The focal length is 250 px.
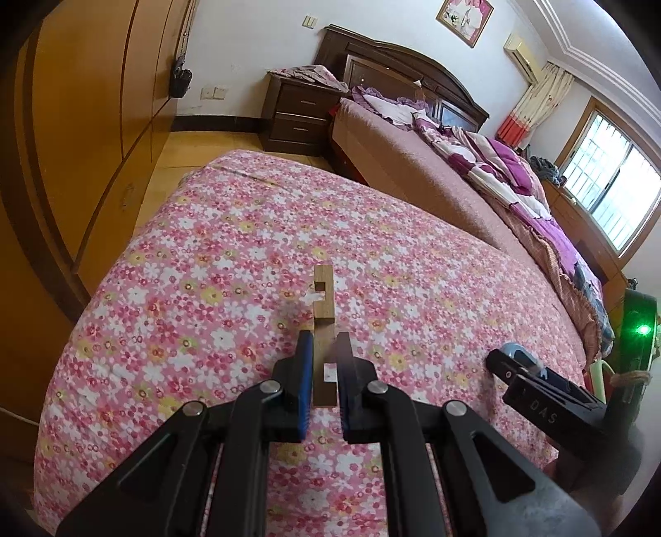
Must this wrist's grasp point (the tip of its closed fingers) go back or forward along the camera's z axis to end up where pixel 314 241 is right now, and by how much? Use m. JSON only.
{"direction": "forward", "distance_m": 0.068}

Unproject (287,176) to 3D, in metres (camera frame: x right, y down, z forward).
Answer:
(-0.042, -0.102, 0.251)

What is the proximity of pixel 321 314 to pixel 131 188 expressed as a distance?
90.5 centimetres

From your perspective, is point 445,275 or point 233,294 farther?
point 445,275

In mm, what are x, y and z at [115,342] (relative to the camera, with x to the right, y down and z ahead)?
(-113, 37, 96)

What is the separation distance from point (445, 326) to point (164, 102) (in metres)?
1.432

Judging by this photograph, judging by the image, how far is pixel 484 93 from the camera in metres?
1.893

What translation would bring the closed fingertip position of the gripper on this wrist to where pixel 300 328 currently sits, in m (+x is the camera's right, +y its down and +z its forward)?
(-0.015, -0.003, 0.015)

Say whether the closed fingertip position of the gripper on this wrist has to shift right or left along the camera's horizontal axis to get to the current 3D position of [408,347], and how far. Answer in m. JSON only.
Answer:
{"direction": "right", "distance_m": 0.055}

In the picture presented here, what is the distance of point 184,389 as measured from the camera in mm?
99

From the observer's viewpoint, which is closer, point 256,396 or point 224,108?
point 256,396

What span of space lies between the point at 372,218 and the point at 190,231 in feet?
0.555

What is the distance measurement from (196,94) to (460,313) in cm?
190.8

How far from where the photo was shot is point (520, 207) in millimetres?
808

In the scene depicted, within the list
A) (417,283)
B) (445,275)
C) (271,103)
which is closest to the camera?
(417,283)

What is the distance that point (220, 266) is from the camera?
0.153 meters

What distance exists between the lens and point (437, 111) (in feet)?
6.149

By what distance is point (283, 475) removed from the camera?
88mm

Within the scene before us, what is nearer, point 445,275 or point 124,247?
point 445,275

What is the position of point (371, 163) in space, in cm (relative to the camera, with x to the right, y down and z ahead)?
(22.3, -55.9, 120.2)

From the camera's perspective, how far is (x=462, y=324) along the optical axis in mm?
193

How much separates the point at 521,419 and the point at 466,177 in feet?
3.853

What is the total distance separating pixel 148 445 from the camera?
41 mm

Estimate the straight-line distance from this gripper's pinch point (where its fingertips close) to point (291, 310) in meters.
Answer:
0.032

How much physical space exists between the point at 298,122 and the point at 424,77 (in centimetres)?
129.5

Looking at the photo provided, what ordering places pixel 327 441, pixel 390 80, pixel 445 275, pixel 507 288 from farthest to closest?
pixel 390 80 → pixel 507 288 → pixel 445 275 → pixel 327 441

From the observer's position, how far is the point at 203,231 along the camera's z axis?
0.167m
